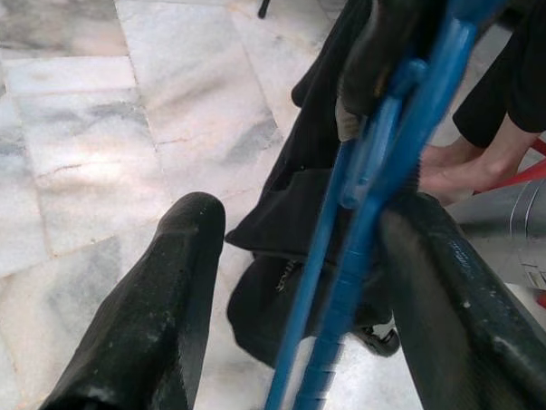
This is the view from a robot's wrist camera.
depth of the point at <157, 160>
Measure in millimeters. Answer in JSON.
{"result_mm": 901}
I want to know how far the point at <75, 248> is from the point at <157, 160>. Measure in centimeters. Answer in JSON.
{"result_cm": 27.1}
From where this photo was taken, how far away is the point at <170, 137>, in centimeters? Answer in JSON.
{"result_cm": 93.0}
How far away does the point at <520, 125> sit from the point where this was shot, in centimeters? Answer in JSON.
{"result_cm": 71.3}
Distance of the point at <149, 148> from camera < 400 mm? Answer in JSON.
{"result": false}
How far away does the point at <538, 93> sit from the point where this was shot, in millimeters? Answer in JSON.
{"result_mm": 655}
